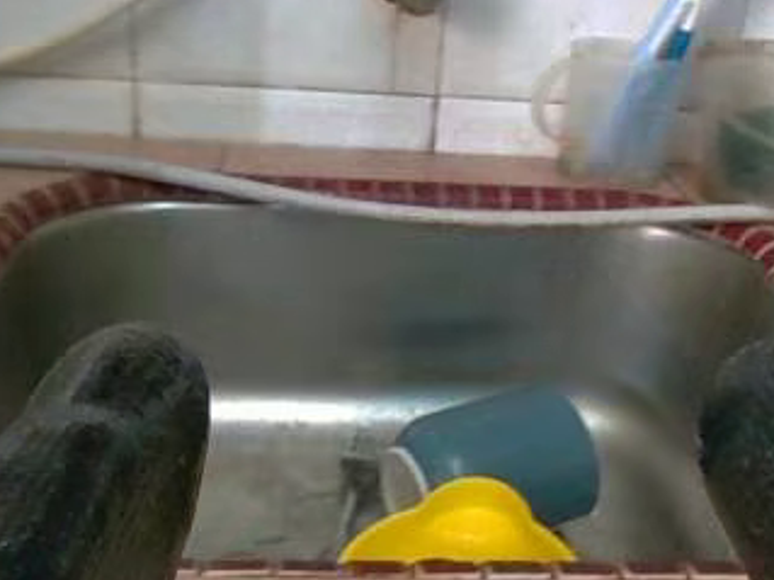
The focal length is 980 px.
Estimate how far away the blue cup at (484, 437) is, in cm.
49.8
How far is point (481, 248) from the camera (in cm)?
55.8
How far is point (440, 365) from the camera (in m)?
0.594
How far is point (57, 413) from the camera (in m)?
0.080
